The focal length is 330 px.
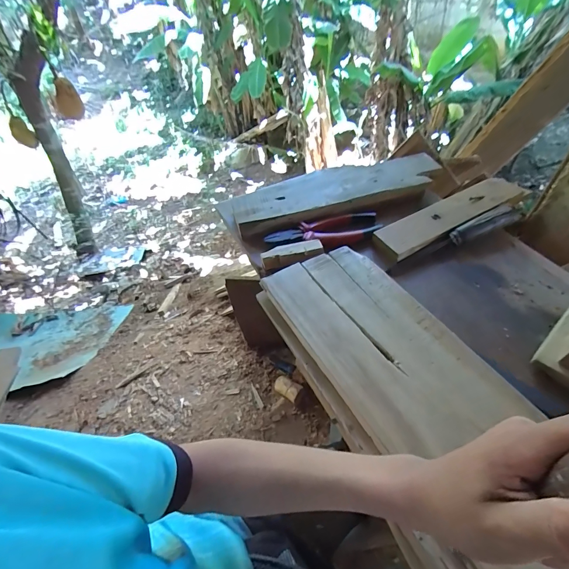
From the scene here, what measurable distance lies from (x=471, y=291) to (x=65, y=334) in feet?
6.507

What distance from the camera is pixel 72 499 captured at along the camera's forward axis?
194 mm

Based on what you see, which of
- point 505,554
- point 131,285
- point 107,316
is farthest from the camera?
point 131,285

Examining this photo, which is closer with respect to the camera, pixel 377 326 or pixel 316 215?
pixel 377 326

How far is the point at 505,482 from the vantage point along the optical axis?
154 millimetres

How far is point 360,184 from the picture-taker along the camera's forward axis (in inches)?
22.86

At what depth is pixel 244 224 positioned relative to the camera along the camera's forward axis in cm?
52.7

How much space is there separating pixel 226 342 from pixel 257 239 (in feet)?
3.107

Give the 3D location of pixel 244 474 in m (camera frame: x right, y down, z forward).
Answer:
(-0.031, 0.146, 0.257)

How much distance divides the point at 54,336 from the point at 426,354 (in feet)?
6.593

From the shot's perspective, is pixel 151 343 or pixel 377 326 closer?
pixel 377 326

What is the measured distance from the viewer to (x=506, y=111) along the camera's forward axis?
712 mm

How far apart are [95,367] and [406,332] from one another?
140.7 cm

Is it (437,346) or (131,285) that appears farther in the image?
(131,285)

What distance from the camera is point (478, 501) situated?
0.160m

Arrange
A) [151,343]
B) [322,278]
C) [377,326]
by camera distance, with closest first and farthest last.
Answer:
[377,326], [322,278], [151,343]

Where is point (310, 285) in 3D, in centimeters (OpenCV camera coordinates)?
(3.4, 0.1, 43.7)

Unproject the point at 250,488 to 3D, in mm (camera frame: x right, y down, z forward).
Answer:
(-26, 155, 254)

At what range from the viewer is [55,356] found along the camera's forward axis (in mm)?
1589

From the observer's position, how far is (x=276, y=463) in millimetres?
253

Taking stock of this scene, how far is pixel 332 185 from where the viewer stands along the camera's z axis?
57.5cm

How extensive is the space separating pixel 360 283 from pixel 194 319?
1297 mm

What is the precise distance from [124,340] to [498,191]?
1547mm
